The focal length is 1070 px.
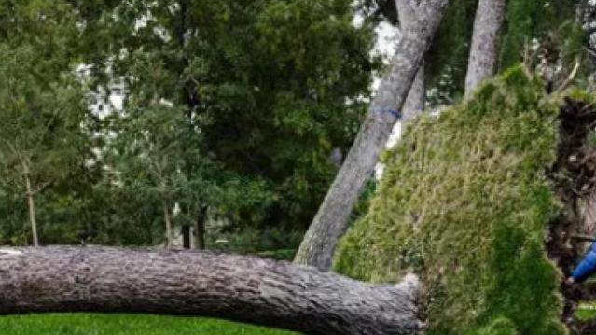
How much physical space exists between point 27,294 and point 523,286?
19.6 feet

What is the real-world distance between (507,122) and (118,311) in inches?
228

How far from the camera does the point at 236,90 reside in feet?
104

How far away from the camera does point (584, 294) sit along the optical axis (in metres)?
14.4

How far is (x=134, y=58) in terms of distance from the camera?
98.2ft

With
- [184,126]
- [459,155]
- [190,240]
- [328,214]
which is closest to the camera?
[459,155]

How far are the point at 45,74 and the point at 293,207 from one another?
8744 millimetres

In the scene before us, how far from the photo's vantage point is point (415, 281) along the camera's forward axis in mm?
14151

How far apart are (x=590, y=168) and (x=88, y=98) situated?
20012 millimetres

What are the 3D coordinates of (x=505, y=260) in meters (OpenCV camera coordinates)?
(2.61, 1.17, 13.42)

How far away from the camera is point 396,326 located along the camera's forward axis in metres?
13.5

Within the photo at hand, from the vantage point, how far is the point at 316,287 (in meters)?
12.9

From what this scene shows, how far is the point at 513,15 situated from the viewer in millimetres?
32164

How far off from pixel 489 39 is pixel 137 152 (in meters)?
12.5

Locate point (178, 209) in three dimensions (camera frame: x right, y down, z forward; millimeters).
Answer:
(-3484, 1224, 31097)

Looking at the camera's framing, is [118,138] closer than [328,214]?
No

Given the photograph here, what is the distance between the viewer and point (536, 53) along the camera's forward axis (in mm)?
15021

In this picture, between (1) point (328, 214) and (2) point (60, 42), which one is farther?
(2) point (60, 42)

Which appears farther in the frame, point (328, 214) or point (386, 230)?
point (328, 214)

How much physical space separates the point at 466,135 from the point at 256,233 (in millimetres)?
20584

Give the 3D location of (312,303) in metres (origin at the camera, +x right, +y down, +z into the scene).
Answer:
(0.18, 1.63, 12.81)

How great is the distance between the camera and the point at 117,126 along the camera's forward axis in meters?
30.2

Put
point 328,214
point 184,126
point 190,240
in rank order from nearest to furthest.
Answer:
1. point 328,214
2. point 184,126
3. point 190,240
